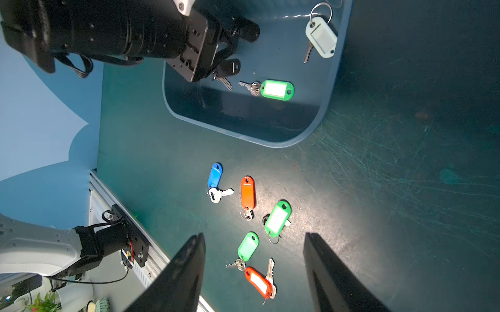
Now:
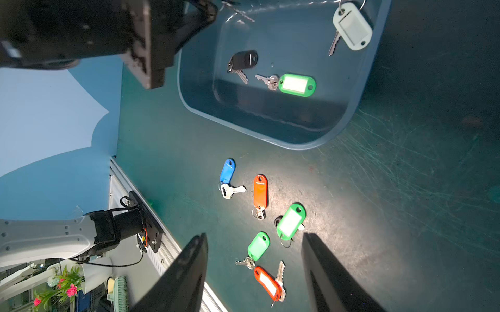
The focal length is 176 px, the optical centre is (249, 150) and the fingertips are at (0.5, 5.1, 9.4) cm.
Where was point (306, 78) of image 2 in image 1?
[285, 83]
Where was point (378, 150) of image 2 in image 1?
[351, 145]
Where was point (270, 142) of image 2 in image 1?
[254, 142]
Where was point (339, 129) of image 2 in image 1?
[314, 126]
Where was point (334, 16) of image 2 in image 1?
[306, 28]
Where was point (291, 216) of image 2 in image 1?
[278, 214]
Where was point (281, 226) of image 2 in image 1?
[269, 224]
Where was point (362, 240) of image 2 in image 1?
[342, 229]
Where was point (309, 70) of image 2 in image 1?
[287, 76]
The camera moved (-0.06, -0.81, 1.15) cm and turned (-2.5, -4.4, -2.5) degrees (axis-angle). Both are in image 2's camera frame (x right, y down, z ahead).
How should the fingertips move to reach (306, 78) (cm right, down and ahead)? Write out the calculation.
Same point in image 1: (285, 83)
Lens distortion: small
With the camera's turn undone = (285, 83) rotated by (2.5, 4.4, 2.5) degrees = (303, 75)
Disparity in x = 303 - 306 = -3 px, too small to triangulate
Estimated depth ≈ 21.0 cm
Right of the camera ≈ 6.8 cm
Down from the camera ≈ -8.0 cm
From the fingertips = (right, down, depth) - fingertips = (6.8, -8.0, 21.0) - (0.5, 5.1, 9.4) = (6.3, -13.1, 11.6) cm
Between the fingers? no
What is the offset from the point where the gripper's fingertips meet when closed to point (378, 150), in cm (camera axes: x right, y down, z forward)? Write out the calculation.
Same point in image 1: (351, 145)
Lens distortion: small
With the camera's turn undone = (351, 145) rotated by (2.5, 4.4, 2.5) degrees = (370, 142)
Disparity in x = 370 - 378 = -8 px, too small to triangulate
Estimated depth ≈ 17.5 cm
Right of the camera ≈ 13.0 cm
Down from the camera ≈ 0.1 cm
From the fingertips = (right, down, depth) - fingertips = (13.0, 0.1, 17.5) - (0.5, 5.1, 9.4) = (12.5, -5.0, 8.1) cm
Between the fingers? no
